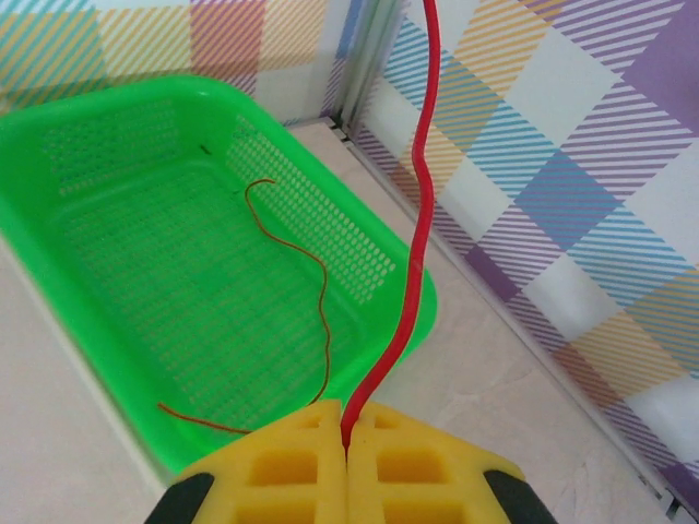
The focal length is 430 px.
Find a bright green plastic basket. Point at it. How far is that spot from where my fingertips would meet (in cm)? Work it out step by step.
Where the fingertips would meet: at (346, 425), depth ≈ 9.3 cm
Bright green plastic basket: at (188, 310), depth ≈ 40.9 cm
Forward = object depth − fingertip depth = 40.9 − 9.3 = 31.6 cm
Right of the fingertips ≈ -14.9 cm
Down from the fingertips ≈ 1.0 cm
Straight-line distance = √(forward² + right² + down²) = √(31.6² + (-14.9)² + 1.0²) = 35.0 cm
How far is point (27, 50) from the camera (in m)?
0.364
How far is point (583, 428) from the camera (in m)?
0.465
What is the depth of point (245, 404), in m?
0.375
